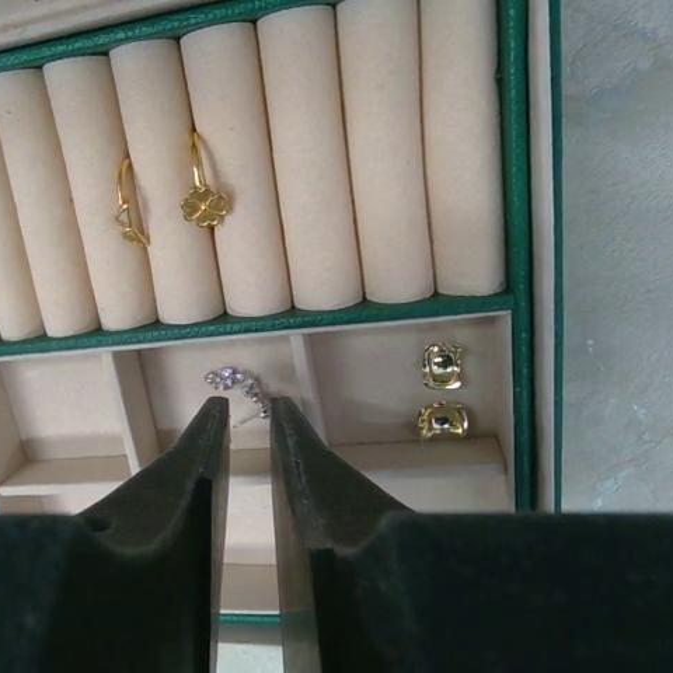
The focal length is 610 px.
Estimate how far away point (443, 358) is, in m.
0.147
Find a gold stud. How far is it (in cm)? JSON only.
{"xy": [443, 414], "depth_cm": 15.2}
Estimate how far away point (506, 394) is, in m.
0.137
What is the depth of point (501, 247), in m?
0.127
